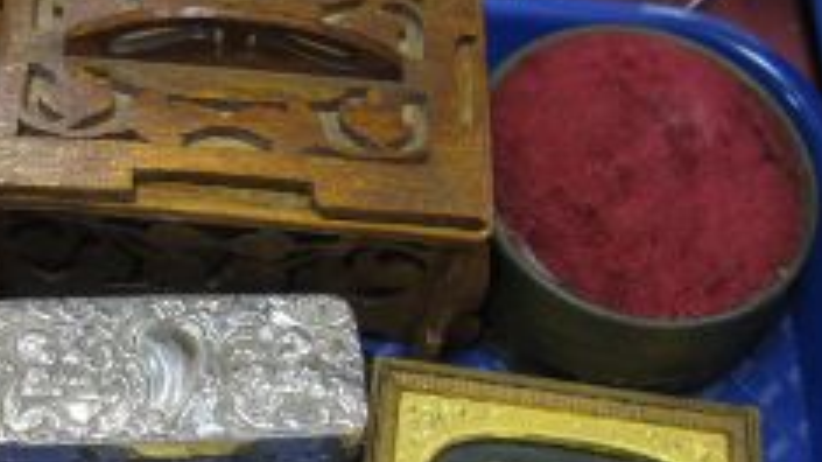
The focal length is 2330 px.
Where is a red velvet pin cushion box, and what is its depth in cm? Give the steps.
Pixel: (641, 208)
Opposite edges: (617, 26), (662, 390)
Size in the image = √((662 − 617)² + (390 − 26)²) = 367 px
Physical size ≈ 8.3 cm
Distance = focal length × physical size / size in the image = 2330 × 8.3 / 367 = 52.7 cm
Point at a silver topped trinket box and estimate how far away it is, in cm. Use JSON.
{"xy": [166, 393], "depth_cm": 51.1}
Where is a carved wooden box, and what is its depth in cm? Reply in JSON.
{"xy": [229, 124], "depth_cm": 50.4}
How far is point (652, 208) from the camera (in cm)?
52.5
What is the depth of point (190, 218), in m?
0.501
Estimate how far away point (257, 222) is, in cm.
50.1
